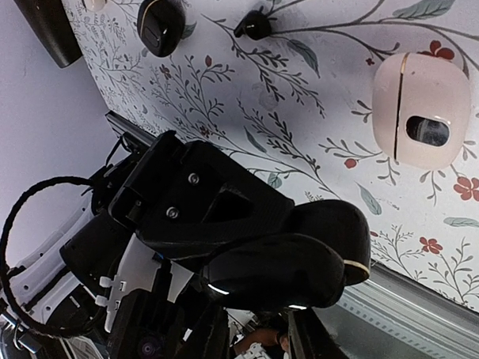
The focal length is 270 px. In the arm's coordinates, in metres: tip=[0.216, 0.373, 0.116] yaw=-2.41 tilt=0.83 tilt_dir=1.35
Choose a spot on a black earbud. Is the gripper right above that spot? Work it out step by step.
Black earbud: at (256, 24)
Going straight down, the gripper lands at: (381, 147)
Gap right in the picture ≈ -0.084 m
Gap up in the picture ≈ 0.051 m
Picture right, in the arm's axes = (cos(yaw), sin(yaw)) = (cos(-2.41), sin(-2.41)) = (-0.744, -0.668)
Picture up, in the arm's axes = (-sin(yaw), cos(yaw)) = (0.668, -0.744)
Move = gap right × picture right + gap up × picture up = -0.084 × (-0.744, -0.668) + 0.051 × (0.668, -0.744) = (0.097, 0.018) m
Goal = tip + move = (0.216, 0.373) + (0.097, 0.018) = (0.313, 0.391) m
Distance to move = √(0.097² + 0.018²) = 0.099 m
Lined up (within 0.02 m)? 0.099 ≥ 0.02, so no
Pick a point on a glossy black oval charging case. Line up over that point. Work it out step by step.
Glossy black oval charging case: at (161, 20)
Going straight down, the gripper lands at: (381, 147)
Gap right in the picture ≈ -0.173 m
Gap up in the picture ≈ 0.042 m
Picture right, in the arm's axes = (cos(yaw), sin(yaw)) = (cos(-2.41), sin(-2.41)) = (-0.744, -0.668)
Picture up, in the arm's axes = (-sin(yaw), cos(yaw)) = (0.668, -0.744)
Move = gap right × picture right + gap up × picture up = -0.173 × (-0.744, -0.668) + 0.042 × (0.668, -0.744) = (0.157, 0.084) m
Goal = tip + move = (0.216, 0.373) + (0.157, 0.084) = (0.373, 0.457) m
Distance to move = √(0.157² + 0.084²) = 0.178 m
Lined up before the move (within 0.02 m)? 0.178 ≥ 0.02, so no
